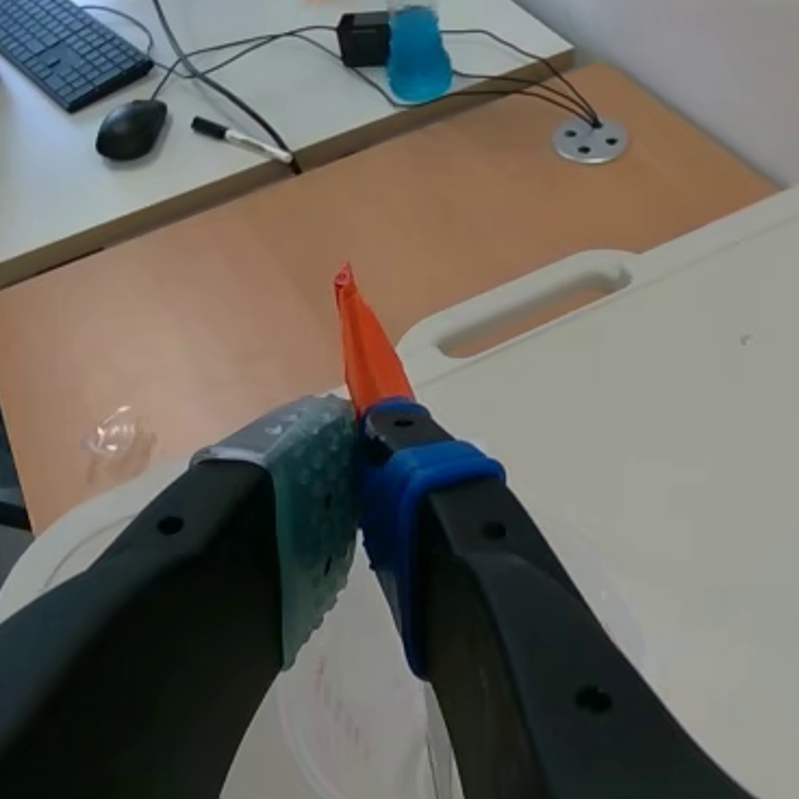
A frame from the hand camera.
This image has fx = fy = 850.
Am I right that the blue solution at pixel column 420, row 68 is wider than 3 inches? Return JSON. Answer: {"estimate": false}
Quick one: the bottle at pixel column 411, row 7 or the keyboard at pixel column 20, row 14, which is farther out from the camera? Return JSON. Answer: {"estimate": "keyboard"}
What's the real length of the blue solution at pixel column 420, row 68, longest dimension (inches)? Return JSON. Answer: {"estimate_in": 3.6}
